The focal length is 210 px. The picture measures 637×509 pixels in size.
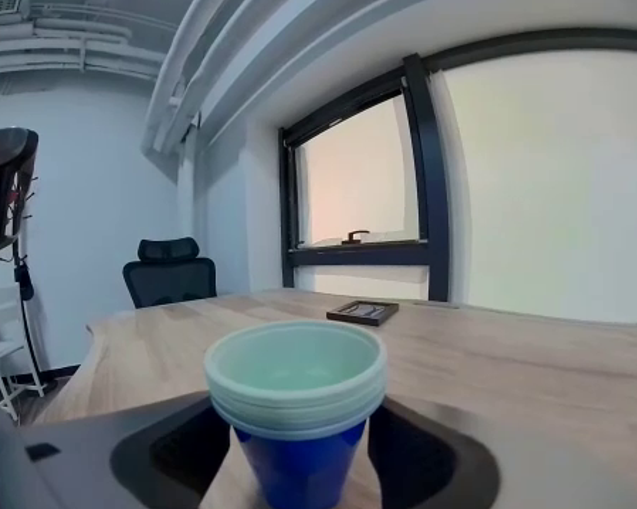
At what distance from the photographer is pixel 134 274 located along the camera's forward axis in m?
0.88

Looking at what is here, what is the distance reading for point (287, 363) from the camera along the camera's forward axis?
0.09 meters

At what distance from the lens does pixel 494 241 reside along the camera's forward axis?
698 millimetres

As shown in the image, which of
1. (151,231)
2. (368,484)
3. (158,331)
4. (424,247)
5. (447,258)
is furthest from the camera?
(151,231)

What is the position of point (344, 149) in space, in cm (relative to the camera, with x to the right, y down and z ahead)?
(14.6, -58.5, 116.1)

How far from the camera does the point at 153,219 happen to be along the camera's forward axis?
5.420 feet

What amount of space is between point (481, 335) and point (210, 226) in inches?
71.25

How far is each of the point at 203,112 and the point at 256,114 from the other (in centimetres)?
66.6

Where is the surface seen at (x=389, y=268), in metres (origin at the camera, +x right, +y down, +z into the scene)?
(0.328, 0.060, 0.970)

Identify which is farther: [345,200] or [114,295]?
[114,295]

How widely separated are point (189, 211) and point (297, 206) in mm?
860

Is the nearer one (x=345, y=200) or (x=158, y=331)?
(x=158, y=331)

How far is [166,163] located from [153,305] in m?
1.58

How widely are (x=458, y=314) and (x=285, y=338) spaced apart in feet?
1.53

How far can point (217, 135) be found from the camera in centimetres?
156.1

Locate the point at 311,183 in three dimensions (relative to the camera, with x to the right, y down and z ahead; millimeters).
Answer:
(-41, -448, 1341)

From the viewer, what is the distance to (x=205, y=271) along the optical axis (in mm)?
1176

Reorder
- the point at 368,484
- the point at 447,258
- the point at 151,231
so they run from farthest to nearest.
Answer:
the point at 151,231, the point at 447,258, the point at 368,484

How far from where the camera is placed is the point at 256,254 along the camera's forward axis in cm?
124.0

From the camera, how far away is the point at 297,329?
92 millimetres

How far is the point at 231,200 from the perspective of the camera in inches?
53.00

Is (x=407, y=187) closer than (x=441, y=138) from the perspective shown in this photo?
No

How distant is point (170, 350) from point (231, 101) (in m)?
1.66
